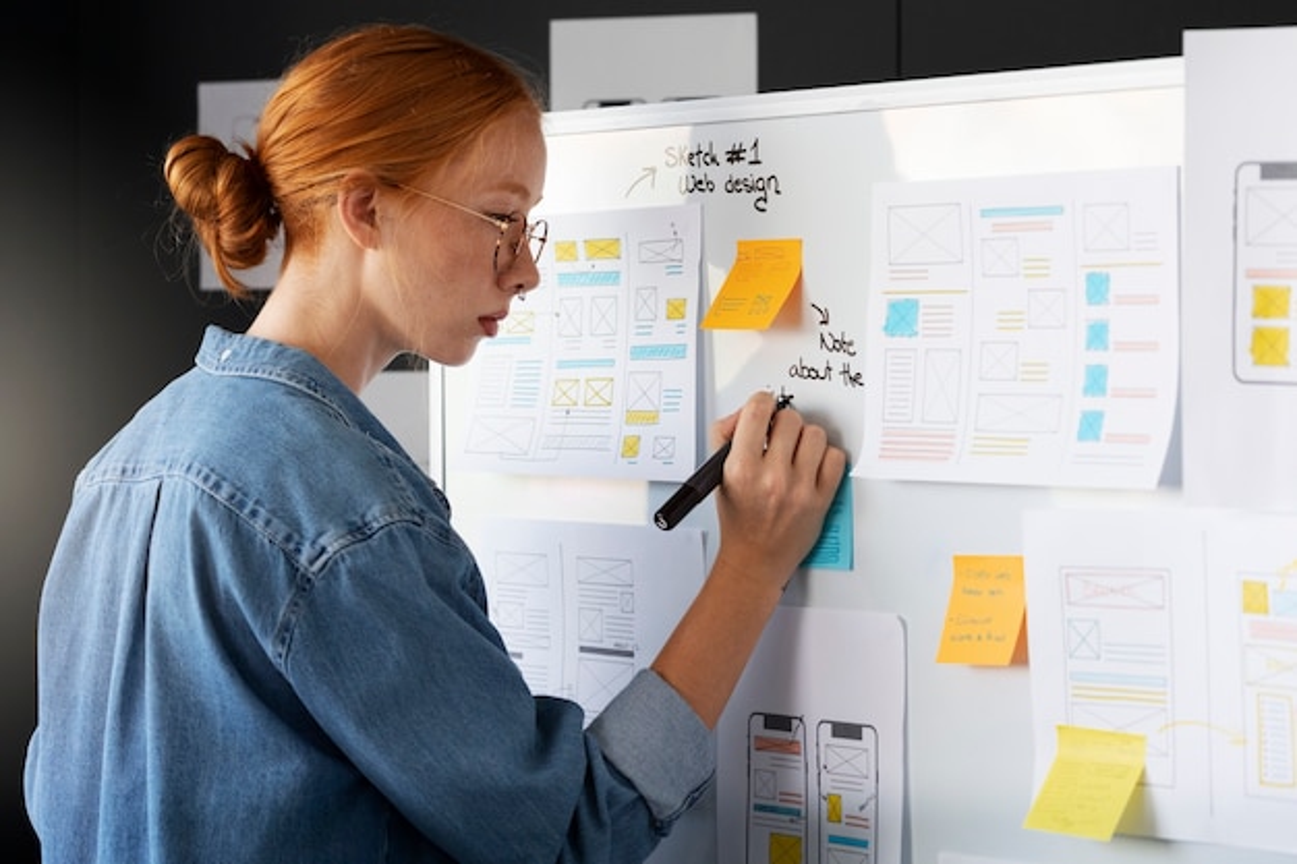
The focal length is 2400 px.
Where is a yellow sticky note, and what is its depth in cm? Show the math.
Position in the image: (1088, 782)
Endpoints: (1051, 829), (1126, 732)
Size in the image = √((1126 - 1051)² + (829 - 732)²) = 123 px
Real size ≈ 8.8 cm
Depth = focal length · real size / size in the image = 2400 · 8.8 / 123 = 171.7 cm
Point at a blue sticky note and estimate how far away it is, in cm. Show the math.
Position in the image: (836, 533)
Endpoints: (827, 568), (850, 467)
Size in the image = √((850 - 827)² + (568 - 467)²) = 104 px
Real size ≈ 8.0 cm
Depth = focal length · real size / size in the image = 2400 · 8.0 / 104 = 184.6 cm
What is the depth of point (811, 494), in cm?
183.3
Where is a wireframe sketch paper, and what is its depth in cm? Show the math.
Position in the image: (1022, 330)
Endpoints: (860, 475), (1175, 185)
Size in the image = √((1175 - 860)² + (475 - 185)²) = 428 px
Real size ≈ 31.4 cm
Depth = focal length · real size / size in the image = 2400 · 31.4 / 428 = 176.1 cm
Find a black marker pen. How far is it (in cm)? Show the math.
Position in the image: (701, 483)
Endpoints: (657, 525), (788, 394)
Size in the image = √((788 - 657)² + (525 - 394)²) = 185 px
Real size ≈ 14.0 cm
Depth = focal length · real size / size in the image = 2400 · 14.0 / 185 = 181.6 cm
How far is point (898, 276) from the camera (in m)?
1.82
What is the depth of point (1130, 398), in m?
1.72
